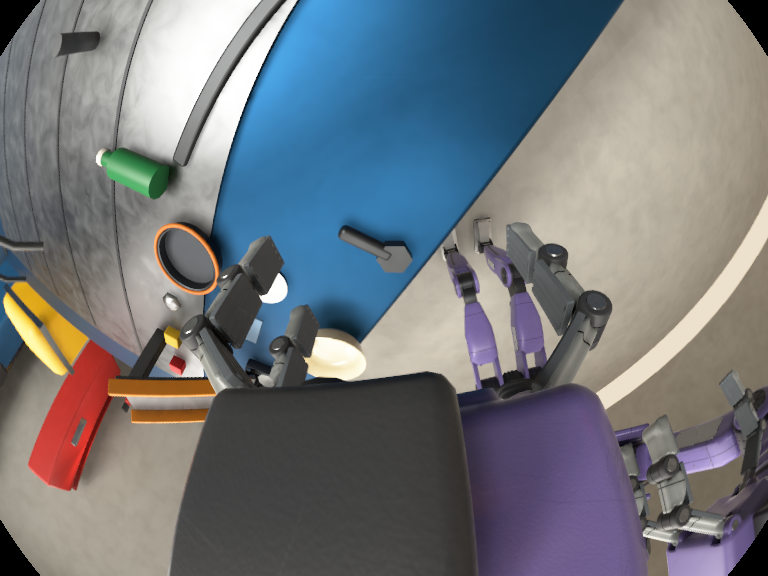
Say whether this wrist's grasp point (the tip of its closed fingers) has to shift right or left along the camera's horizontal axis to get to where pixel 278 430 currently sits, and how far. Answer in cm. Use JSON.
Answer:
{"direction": "left", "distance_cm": 1.8}

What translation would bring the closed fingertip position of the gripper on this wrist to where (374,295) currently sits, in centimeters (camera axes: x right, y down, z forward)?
(-2.5, 2.9, 33.3)

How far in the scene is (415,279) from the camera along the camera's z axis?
1589 mm

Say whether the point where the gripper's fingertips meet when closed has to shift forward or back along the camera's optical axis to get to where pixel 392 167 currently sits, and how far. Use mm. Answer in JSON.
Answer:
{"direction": "forward", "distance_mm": 189}

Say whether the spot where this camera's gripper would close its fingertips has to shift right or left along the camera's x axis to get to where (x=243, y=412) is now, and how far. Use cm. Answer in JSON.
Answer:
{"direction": "left", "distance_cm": 2.4}

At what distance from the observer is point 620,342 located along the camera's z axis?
2.052 metres

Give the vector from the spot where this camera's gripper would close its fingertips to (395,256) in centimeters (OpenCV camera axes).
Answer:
(1.0, -3.3, 25.7)

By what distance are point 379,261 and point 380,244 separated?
0.028m

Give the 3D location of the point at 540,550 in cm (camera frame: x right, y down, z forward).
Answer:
(2.1, 3.5, 1.9)

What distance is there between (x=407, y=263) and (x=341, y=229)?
114 millimetres

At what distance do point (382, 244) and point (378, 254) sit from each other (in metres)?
0.016

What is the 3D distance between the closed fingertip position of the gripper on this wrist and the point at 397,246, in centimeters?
25.0

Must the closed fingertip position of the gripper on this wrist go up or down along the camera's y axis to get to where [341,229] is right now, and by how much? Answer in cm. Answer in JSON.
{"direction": "up", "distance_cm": 7.0}

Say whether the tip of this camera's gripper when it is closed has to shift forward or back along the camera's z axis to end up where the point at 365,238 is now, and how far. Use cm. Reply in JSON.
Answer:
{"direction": "forward", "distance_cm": 24.0}

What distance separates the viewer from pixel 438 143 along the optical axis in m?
0.318

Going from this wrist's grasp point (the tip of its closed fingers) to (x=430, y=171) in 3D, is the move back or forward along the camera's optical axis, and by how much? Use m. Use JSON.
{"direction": "forward", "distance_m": 0.191}

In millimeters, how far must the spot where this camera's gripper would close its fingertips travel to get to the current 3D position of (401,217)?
254

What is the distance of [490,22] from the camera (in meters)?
0.202

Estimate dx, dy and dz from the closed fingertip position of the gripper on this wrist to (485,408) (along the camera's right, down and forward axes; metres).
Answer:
(0.010, 0.036, -0.112)

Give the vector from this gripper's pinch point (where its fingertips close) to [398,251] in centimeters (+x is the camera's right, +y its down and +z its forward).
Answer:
(1.4, -4.0, 25.1)
